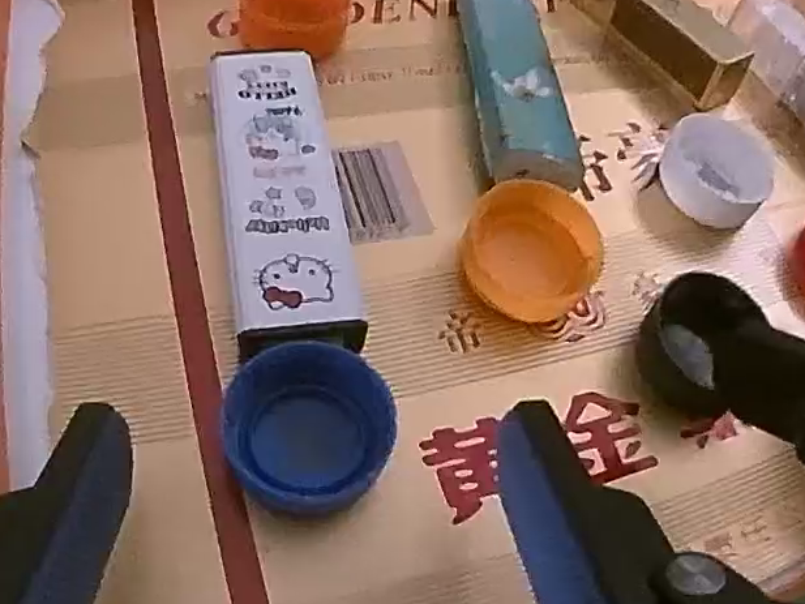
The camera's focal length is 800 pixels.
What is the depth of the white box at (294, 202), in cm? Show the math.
Actual span ≈ 2.5 cm
Opposite edges: (222, 211), (343, 196)
Span in pixels = √((343 - 222)² + (211 - 196)²) = 122 px
Depth = focal length × actual span / span in pixels = 800 × 2.5 / 122 = 16.4 cm
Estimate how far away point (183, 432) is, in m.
0.144
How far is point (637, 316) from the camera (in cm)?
16.7
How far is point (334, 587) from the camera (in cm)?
12.8
